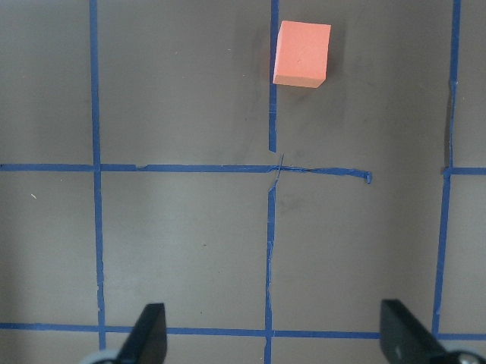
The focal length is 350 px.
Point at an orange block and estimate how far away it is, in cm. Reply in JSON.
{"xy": [302, 42], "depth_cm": 41.1}
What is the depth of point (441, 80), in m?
0.466
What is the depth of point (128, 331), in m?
0.519
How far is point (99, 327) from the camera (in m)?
0.519
